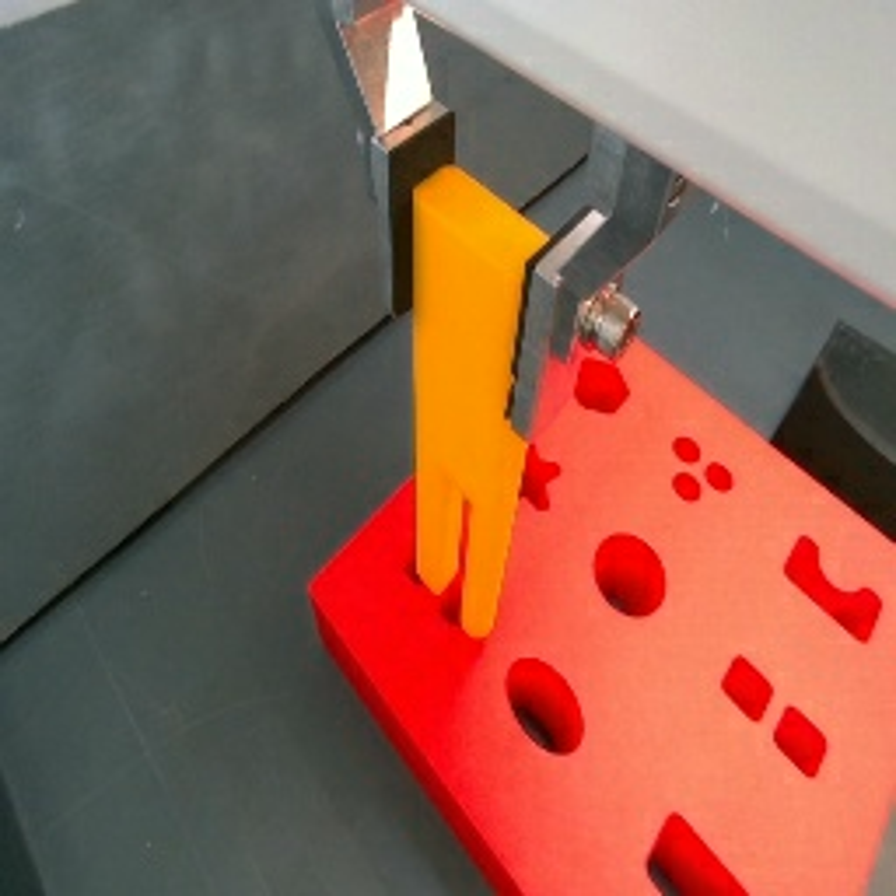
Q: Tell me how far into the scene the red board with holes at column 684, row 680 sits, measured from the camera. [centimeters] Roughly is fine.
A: 25 centimetres
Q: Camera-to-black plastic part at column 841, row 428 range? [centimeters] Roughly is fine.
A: 31 centimetres
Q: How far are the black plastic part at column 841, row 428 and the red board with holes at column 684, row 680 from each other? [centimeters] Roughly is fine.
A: 16 centimetres
